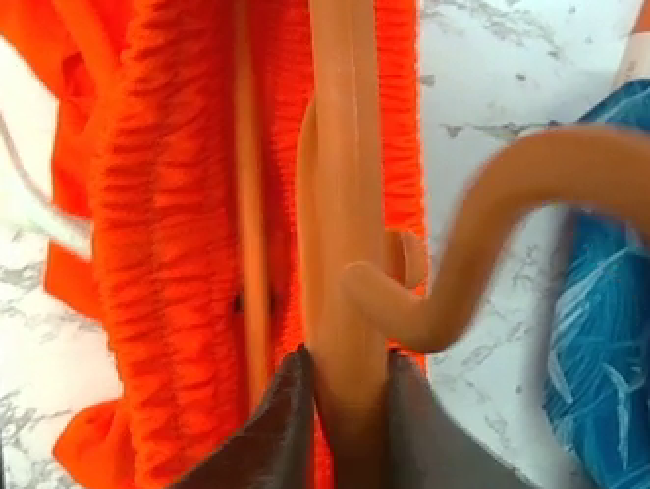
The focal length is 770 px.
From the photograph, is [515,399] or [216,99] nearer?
[216,99]

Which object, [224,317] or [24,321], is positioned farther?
[24,321]

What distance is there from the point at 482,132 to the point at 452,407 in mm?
174

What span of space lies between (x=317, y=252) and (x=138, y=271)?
0.203ft

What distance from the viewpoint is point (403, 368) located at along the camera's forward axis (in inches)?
5.07

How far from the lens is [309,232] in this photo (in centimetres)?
13.4

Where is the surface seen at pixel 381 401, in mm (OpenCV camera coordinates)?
(10, 26, 127)

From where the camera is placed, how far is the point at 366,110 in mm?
119

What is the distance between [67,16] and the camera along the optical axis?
360 mm

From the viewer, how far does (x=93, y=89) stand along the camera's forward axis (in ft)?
1.247

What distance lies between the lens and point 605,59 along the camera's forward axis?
0.504 m

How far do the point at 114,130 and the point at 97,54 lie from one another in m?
0.211

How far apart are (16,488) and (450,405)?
0.253 meters

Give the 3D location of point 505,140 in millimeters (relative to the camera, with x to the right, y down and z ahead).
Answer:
(115, -66, 482)

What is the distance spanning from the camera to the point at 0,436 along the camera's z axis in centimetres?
39.8

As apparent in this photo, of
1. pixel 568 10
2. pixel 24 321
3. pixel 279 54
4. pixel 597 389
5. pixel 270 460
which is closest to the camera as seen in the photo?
pixel 270 460

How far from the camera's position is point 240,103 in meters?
0.187
